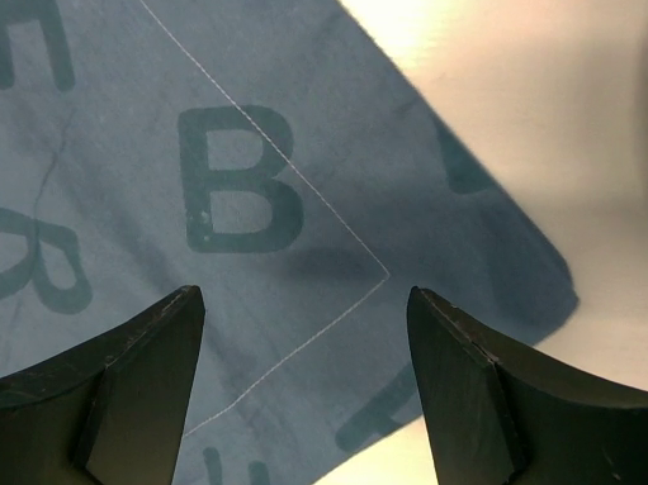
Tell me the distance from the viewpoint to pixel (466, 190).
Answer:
16.8cm or so.
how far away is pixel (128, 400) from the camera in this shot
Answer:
9.1cm or so.
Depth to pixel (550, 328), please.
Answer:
Pixel (550, 328) sits about 17.7cm away.
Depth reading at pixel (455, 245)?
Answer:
17.4cm or so.
